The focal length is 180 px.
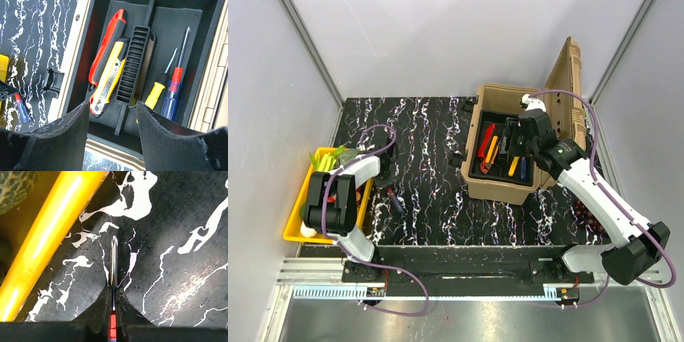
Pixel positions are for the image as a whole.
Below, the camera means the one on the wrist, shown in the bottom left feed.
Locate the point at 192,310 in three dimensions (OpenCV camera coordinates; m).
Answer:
(0.067, 0.046, 0.152)

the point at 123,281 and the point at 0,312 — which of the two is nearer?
the point at 0,312

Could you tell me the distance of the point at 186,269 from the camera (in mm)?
138

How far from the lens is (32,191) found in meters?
0.12

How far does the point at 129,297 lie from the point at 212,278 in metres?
0.07

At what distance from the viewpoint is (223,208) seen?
12.0 centimetres

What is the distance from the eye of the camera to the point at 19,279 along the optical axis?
86 millimetres

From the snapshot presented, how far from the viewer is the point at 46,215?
0.233 feet

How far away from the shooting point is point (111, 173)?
116 mm

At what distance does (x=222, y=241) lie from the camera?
0.13 meters

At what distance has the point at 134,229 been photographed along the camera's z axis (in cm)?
12.9

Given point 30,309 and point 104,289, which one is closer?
point 104,289

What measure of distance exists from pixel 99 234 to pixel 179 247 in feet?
0.19

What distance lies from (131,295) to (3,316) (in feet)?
0.30

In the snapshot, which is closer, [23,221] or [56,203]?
[56,203]

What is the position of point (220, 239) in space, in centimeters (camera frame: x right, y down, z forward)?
(7.4, -1.2, 12.8)

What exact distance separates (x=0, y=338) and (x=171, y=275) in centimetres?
12.7

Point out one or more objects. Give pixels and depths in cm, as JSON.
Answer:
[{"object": "marbled tabletop", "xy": [200, 223], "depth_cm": 12.5}, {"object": "yellow tray", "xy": [54, 223], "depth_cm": 7.2}, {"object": "small red-and-blue screwdriver", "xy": [114, 254], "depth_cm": 13.6}]
